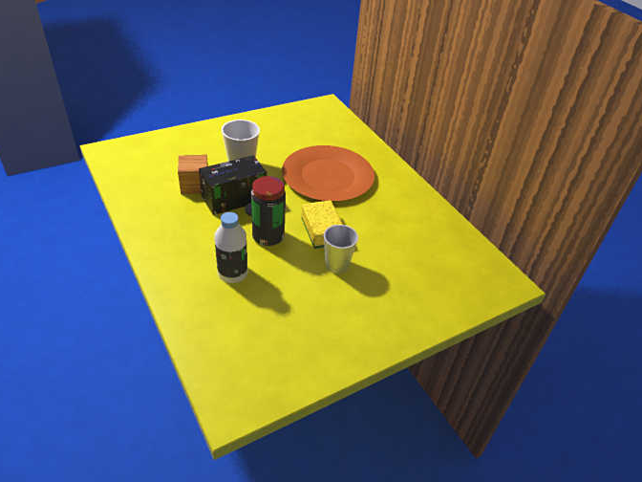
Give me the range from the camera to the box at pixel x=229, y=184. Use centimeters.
About 117.0 cm.

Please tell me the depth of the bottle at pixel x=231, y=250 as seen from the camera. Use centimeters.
About 100.7 cm.

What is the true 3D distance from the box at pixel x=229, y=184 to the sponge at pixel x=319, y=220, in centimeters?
About 20.3 cm.

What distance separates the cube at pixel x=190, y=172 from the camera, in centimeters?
About 121.1 cm.

